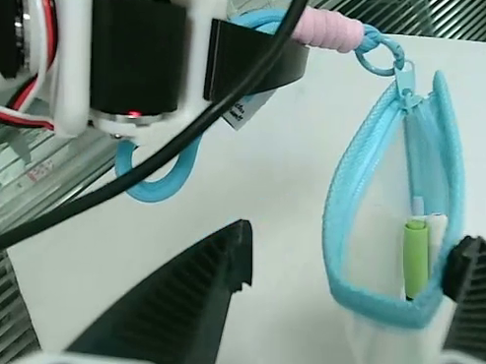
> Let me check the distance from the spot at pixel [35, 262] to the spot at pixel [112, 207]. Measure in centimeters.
about 11.4 centimeters
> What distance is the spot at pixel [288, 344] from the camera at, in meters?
about 0.353 meters
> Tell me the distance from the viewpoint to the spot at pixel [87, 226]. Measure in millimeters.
about 596 millimeters
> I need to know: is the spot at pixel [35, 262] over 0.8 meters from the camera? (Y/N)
N
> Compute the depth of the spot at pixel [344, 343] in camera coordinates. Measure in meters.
about 0.334 meters
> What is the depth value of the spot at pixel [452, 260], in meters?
about 0.114 meters
